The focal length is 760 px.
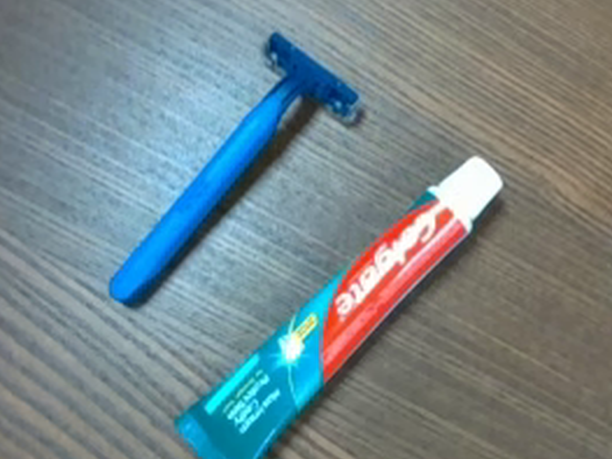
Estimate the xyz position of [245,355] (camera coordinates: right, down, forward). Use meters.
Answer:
(-0.021, 0.046, 0.283)

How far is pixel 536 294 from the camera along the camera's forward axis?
0.276m

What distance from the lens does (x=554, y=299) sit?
0.901ft

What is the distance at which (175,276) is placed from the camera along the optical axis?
29.2 cm

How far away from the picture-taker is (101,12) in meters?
0.318

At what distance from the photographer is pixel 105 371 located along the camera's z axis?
11.32 inches

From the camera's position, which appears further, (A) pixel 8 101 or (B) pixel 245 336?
(A) pixel 8 101

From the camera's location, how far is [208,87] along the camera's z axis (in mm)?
307

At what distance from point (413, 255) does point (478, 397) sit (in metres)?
0.059

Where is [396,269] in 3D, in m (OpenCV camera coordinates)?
(0.032, 0.014, 0.264)

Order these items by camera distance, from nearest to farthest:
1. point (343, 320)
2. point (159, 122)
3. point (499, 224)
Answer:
point (343, 320) → point (499, 224) → point (159, 122)

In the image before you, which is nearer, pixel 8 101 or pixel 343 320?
pixel 343 320

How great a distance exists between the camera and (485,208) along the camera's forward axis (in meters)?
0.285

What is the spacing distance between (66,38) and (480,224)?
0.174 meters

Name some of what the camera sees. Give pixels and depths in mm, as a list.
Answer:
- toothpaste [336,327]: 263 mm

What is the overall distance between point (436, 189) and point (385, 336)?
0.188ft

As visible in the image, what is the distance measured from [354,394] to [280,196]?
0.261 feet

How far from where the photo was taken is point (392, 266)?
0.264 metres
